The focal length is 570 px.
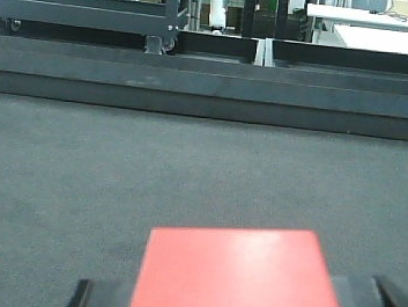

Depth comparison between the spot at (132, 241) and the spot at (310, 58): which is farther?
The spot at (310, 58)

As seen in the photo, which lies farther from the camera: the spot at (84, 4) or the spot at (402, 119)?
The spot at (84, 4)

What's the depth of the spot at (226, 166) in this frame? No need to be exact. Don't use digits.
Eighty-one centimetres

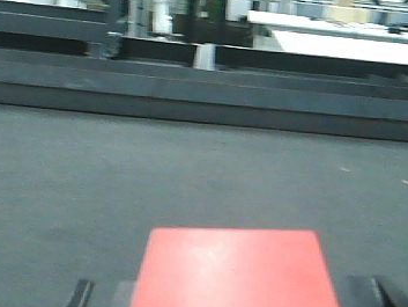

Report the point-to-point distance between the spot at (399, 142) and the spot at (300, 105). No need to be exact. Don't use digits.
Twenty centimetres

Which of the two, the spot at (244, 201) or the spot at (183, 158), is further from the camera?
The spot at (183, 158)

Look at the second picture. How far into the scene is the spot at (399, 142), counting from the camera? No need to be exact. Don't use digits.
One hundred five centimetres

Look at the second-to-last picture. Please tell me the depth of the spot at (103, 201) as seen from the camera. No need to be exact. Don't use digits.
Sixty-eight centimetres

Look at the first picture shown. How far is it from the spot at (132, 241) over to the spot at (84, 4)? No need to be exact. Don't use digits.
One hundred forty-four centimetres

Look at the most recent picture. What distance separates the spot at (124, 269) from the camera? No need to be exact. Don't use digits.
Fifty-eight centimetres

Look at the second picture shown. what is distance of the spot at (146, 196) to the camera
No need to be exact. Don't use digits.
Seventy-four centimetres

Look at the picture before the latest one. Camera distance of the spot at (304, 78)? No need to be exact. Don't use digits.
One hundred thirteen centimetres

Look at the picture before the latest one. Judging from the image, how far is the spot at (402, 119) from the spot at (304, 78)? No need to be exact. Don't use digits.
Twenty-four centimetres

